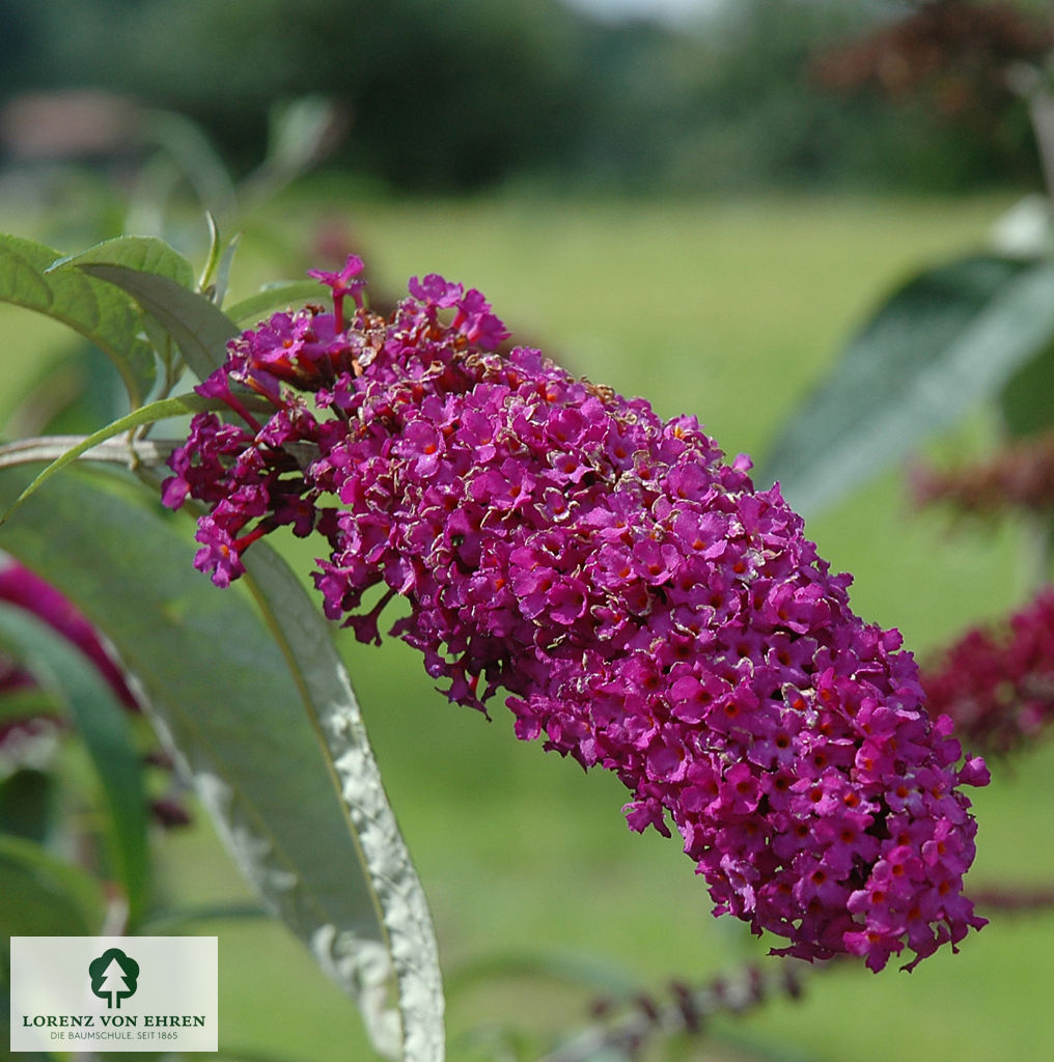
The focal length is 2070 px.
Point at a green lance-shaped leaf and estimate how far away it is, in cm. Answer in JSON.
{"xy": [168, 309], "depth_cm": 34.7}
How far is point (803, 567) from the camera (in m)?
0.318
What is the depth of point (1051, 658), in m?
0.494
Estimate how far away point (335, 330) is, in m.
0.353
